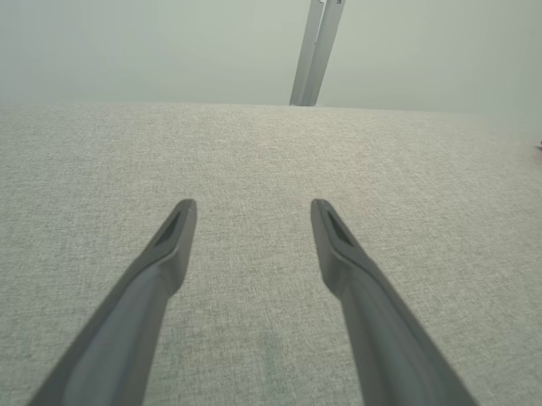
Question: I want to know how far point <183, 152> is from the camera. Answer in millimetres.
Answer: Roughly 248 mm.

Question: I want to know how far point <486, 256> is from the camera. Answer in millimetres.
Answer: Roughly 217 mm.

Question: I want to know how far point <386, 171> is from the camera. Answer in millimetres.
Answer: Roughly 278 mm.

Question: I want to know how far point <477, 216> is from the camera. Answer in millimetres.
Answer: Roughly 250 mm.

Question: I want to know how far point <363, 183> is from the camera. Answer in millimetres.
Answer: Roughly 257 mm.

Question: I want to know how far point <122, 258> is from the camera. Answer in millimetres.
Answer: Roughly 162 mm.

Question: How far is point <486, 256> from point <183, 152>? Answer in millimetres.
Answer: Roughly 249 mm.

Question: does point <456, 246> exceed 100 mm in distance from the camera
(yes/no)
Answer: Yes.

